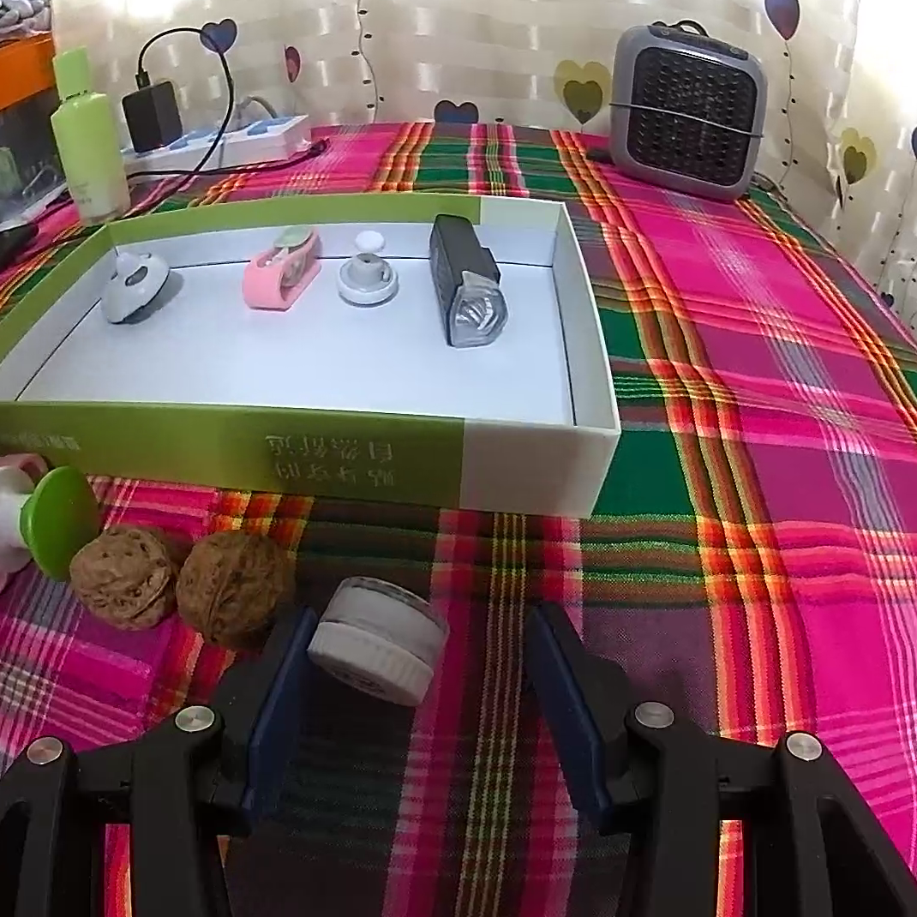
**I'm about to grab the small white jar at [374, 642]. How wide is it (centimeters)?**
2.6 cm

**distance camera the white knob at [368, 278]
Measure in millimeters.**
199 mm

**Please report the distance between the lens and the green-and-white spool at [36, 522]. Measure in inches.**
4.5 in

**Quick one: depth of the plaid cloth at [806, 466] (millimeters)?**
152 mm

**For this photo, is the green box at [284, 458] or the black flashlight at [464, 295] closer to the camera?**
the green box

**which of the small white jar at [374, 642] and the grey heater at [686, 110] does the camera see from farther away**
the grey heater

